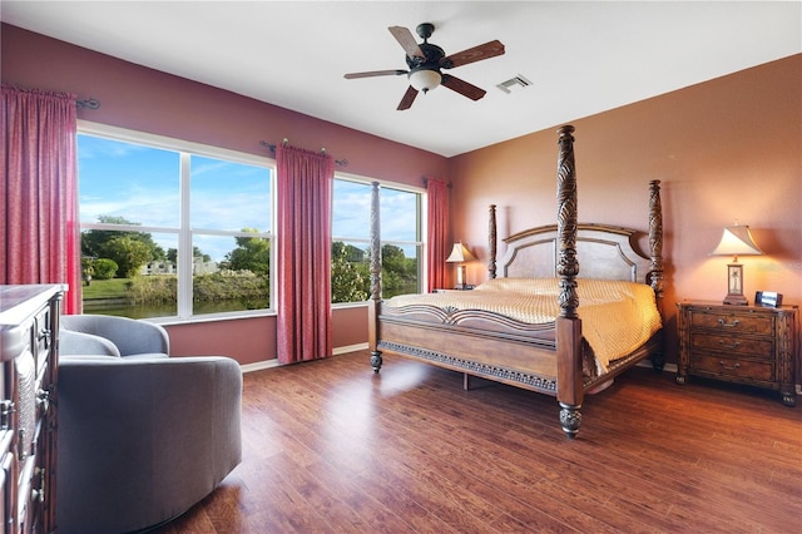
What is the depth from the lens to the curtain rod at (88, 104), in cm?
303.9
